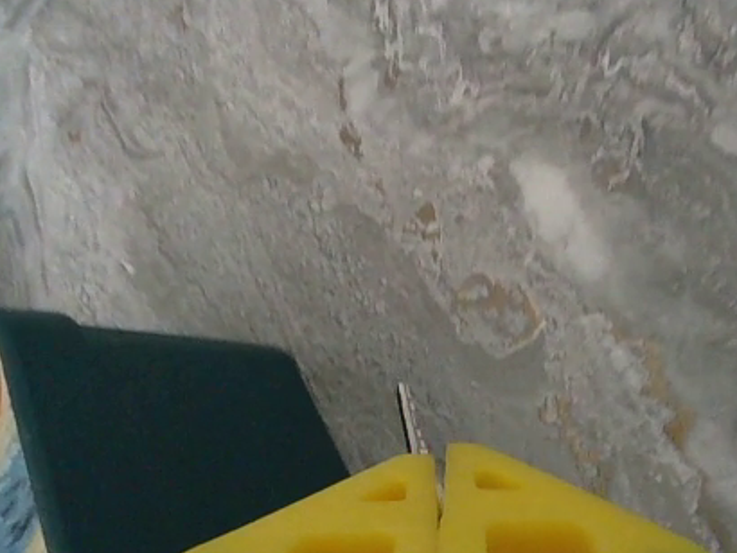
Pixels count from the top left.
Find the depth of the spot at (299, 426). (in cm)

That's 16.5 cm.

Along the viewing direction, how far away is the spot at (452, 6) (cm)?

It's 17.3 cm away.

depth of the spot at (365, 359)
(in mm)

Around 171 mm.

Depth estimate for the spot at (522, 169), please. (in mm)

Maybe 154 mm.

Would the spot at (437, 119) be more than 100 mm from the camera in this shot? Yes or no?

Yes.

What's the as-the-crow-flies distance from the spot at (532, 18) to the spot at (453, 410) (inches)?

Roughly 3.6 in.

